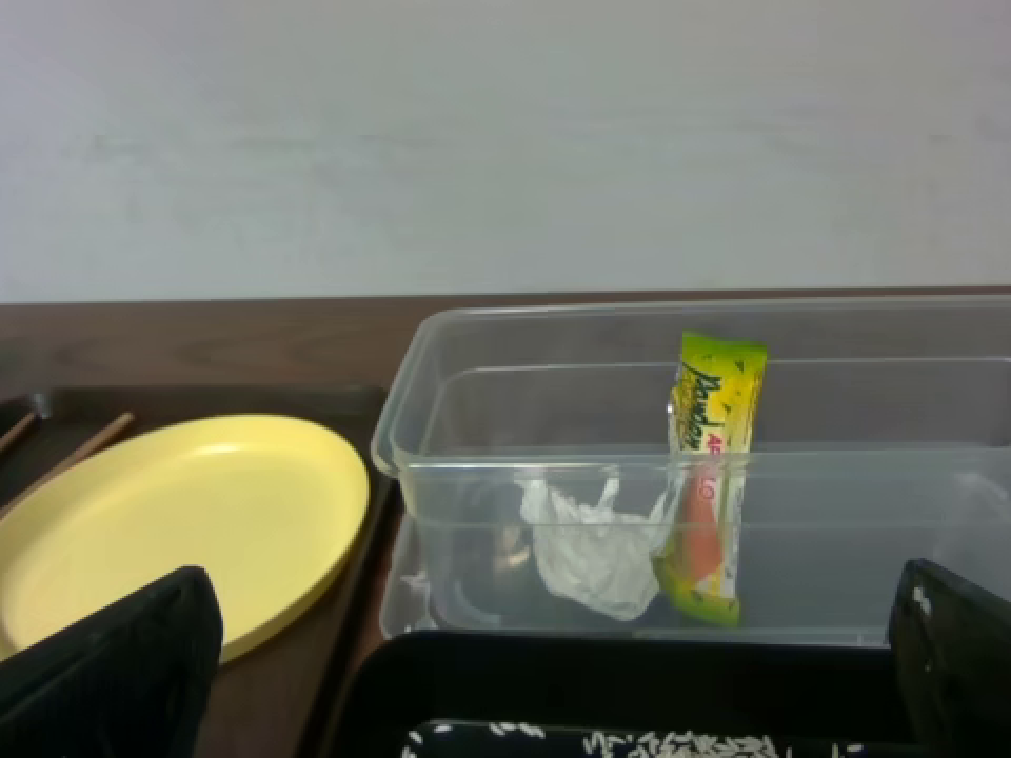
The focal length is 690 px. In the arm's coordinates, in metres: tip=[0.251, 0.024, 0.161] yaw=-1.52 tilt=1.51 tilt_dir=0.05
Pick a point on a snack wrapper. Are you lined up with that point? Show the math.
Snack wrapper: at (712, 399)
Where the gripper would land if lowered vertically: below the picture
Gap right in the picture ~ 0.077 m
Gap up in the picture ~ 0.223 m
Picture right, in the arm's axes = (cos(yaw), sin(yaw)) = (cos(-1.52), sin(-1.52)) = (0.051, -0.999)
Picture up, in the arm's axes = (-sin(yaw), cos(yaw)) = (0.999, 0.051)
Move = gap right * picture right + gap up * picture up = 0.077 * (0.051, -0.999) + 0.223 * (0.999, 0.051) = (0.227, -0.066) m
Target = tip + move = (0.251, 0.024) + (0.227, -0.066) = (0.478, -0.042) m
Distance to move = sqrt(0.227**2 + (-0.066)**2) = 0.236 m
Lined up (within 0.02 m)? 0.236 >= 0.02, so no
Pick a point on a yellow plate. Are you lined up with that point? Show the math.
Yellow plate: at (232, 493)
Where the gripper would land if lowered vertically: below the picture
Gap right in the picture ~ -0.184 m
Gap up in the picture ~ 0.237 m
Picture right, in the arm's axes = (cos(yaw), sin(yaw)) = (cos(-1.52), sin(-1.52)) = (0.051, -0.999)
Picture up, in the arm's axes = (-sin(yaw), cos(yaw)) = (0.999, 0.051)
Move = gap right * picture right + gap up * picture up = -0.184 * (0.051, -0.999) + 0.237 * (0.999, 0.051) = (0.227, 0.196) m
Target = tip + move = (0.251, 0.024) + (0.227, 0.196) = (0.478, 0.220) m
Distance to move = sqrt(0.227**2 + 0.196**2) = 0.300 m
Lined up (within 0.02 m)? 0.300 >= 0.02, so no
